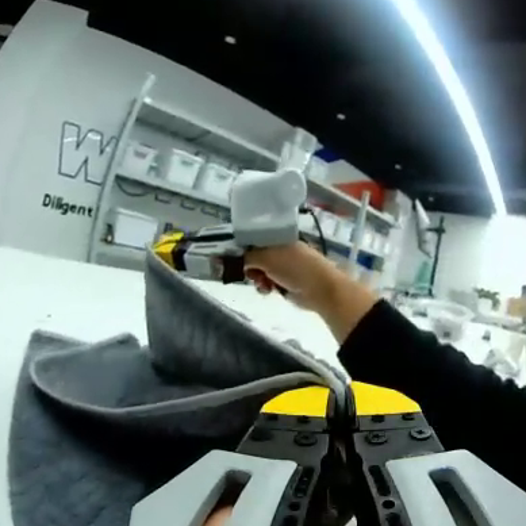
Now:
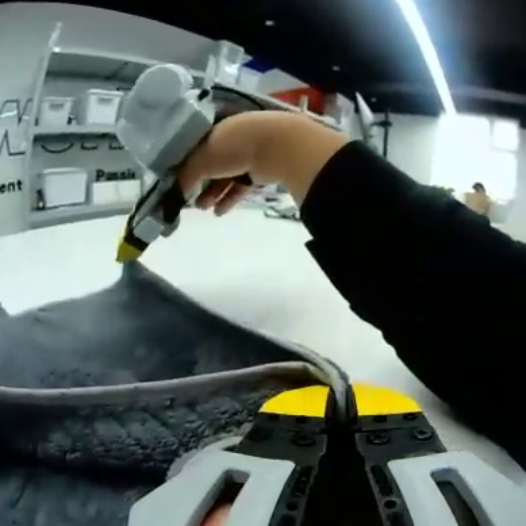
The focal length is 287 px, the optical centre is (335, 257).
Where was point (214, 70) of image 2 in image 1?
[288, 156]
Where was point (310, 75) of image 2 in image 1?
[373, 169]
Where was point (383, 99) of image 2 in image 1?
[439, 199]
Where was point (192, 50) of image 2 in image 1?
[270, 133]
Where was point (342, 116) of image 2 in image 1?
[400, 214]
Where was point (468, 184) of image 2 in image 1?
[516, 287]
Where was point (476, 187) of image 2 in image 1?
[523, 289]
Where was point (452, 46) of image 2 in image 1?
[505, 149]
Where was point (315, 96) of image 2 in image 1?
[377, 192]
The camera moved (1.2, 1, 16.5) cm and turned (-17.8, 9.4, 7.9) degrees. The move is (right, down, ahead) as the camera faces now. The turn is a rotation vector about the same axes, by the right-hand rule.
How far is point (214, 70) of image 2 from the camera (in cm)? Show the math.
In image 1: (288, 156)
Lens distortion: too large to triangulate
Depth ≈ 200.0 cm
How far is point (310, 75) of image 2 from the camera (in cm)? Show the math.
In image 1: (373, 169)
Lens distortion: too large to triangulate
Depth ≈ 392.1 cm
